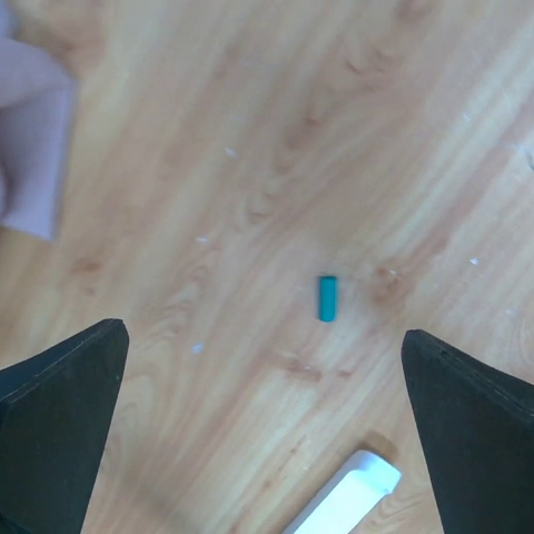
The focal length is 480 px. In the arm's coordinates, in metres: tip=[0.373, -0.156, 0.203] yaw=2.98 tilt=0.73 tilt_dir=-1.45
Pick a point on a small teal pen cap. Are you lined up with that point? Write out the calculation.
Small teal pen cap: pixel (326, 298)
Going straight down, the gripper lands at: (331, 253)
Offset right in the image ≈ -0.002 m
Offset up in the image ≈ -0.030 m
Image right, in the arm's axes = (cos(yaw), sin(yaw)) = (cos(2.98), sin(2.98)) = (-0.987, 0.161)
Image up, in the arm's axes = (-sin(yaw), cos(yaw)) = (-0.161, -0.987)
Move = offset right × image right + offset up × image up = -0.002 × (-0.987, 0.161) + (-0.030) × (-0.161, -0.987) = (0.007, 0.029) m
Target = tip + move = (0.373, -0.156) + (0.007, 0.029) = (0.380, -0.127) m
Length of the move = √(0.007² + 0.029²) = 0.030 m
Lined up (within 0.02 m)? 0.030 ≥ 0.02, so no
